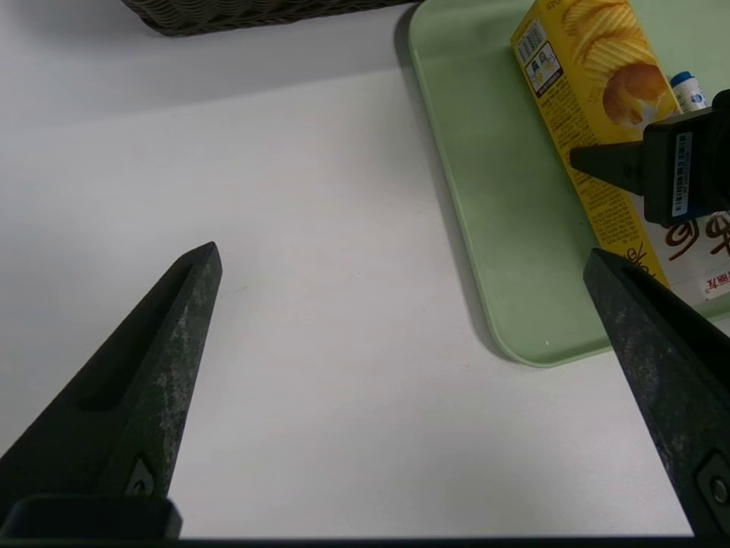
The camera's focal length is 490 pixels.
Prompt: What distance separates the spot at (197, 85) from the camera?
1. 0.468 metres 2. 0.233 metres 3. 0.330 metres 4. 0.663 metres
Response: 3. 0.330 metres

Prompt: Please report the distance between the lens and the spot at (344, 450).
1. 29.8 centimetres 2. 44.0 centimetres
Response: 1. 29.8 centimetres

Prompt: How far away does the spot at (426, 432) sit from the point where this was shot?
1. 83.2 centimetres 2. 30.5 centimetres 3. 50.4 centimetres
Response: 2. 30.5 centimetres

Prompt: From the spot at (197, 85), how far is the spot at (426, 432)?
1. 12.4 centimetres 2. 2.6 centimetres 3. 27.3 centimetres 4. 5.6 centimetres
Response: 3. 27.3 centimetres

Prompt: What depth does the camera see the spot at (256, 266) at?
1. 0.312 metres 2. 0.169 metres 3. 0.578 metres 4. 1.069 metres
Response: 1. 0.312 metres

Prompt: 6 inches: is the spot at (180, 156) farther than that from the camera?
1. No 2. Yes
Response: 2. Yes

